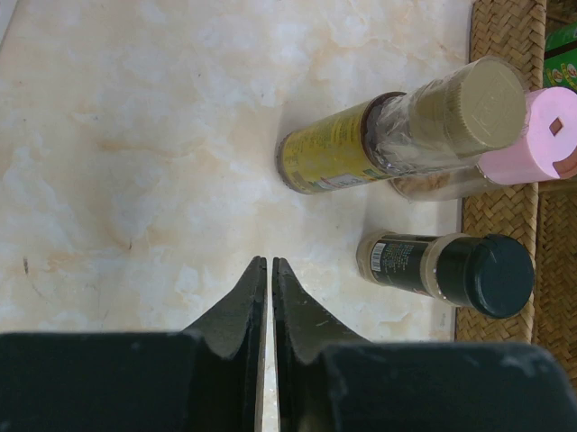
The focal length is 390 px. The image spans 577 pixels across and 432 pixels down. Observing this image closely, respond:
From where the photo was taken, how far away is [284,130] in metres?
0.26

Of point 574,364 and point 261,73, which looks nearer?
point 261,73

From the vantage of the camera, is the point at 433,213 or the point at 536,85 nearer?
the point at 536,85

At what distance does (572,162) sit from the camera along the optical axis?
20.4 centimetres

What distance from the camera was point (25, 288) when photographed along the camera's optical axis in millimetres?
208

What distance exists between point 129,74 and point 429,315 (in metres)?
0.27

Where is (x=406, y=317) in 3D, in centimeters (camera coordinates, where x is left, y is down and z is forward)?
(-8.8, 7.6, 29.7)

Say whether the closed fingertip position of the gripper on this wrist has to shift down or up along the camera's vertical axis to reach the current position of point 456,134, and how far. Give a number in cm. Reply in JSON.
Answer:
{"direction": "up", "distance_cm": 4.5}

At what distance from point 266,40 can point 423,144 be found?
16.2cm

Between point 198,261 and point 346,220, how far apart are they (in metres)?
0.11

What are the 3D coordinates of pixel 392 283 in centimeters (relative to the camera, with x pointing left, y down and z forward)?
(-6.7, 4.3, 25.4)

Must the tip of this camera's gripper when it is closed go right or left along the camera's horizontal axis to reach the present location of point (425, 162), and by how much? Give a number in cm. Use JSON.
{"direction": "right", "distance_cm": 5.8}

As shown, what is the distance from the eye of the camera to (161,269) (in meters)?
0.23

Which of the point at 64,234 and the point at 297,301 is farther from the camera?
the point at 64,234

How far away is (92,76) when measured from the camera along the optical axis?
0.22 m

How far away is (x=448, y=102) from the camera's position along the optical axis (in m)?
0.12

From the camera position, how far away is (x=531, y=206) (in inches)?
10.11

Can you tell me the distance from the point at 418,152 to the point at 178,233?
15.2 centimetres

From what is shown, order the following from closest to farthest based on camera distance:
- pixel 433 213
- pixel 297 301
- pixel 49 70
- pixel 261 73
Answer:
pixel 297 301 < pixel 49 70 < pixel 261 73 < pixel 433 213

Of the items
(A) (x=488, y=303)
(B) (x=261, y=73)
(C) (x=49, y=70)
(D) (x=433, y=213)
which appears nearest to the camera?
(A) (x=488, y=303)

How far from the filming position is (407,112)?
0.14 m

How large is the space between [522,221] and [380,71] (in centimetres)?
14.2

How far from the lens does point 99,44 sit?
8.67 inches

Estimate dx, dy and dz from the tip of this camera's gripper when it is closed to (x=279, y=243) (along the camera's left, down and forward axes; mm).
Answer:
(-1, -1, 112)

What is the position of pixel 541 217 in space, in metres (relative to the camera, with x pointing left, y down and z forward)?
(-0.213, 0.001, 0.337)

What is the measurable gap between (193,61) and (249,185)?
8.5 centimetres

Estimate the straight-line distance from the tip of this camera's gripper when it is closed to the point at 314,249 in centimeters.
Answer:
12.4
